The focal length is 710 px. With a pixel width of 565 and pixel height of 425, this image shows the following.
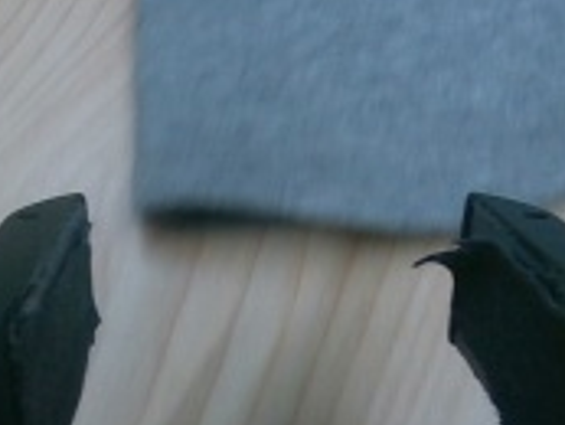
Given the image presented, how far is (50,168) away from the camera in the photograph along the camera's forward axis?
152mm

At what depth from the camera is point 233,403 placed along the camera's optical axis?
131 mm

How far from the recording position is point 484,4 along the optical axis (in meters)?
0.185

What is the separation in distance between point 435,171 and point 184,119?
0.187ft

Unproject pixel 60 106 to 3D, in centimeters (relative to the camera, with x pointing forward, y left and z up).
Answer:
(16.0, 5.1, 2.4)

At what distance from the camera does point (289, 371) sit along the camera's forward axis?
0.136 m

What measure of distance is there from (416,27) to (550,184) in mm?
50

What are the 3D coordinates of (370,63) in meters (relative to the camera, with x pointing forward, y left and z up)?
(0.173, -0.020, 0.035)

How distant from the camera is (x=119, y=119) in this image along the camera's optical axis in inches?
6.28

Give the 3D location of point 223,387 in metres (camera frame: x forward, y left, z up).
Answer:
(0.133, 0.011, -0.033)

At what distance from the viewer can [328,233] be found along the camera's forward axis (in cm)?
15.1

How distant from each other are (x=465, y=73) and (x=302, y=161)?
0.047 metres

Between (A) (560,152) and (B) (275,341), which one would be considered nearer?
(B) (275,341)

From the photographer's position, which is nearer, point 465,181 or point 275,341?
point 275,341

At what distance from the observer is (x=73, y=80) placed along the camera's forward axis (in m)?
0.164

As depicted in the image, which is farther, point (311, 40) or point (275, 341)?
point (311, 40)

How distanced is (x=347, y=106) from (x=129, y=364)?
0.077 m

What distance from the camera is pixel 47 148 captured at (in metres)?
0.154

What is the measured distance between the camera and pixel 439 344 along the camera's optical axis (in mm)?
141
